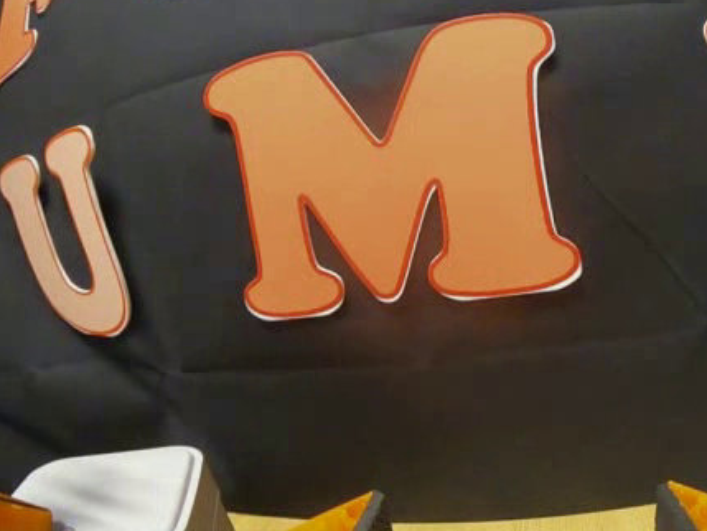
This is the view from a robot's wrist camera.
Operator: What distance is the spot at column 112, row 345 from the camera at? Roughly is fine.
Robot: roughly 756 mm
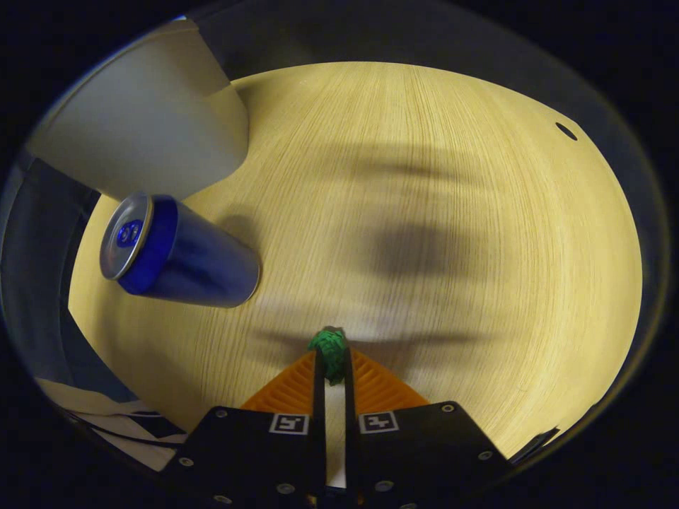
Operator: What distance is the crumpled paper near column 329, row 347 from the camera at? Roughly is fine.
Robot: roughly 136 mm
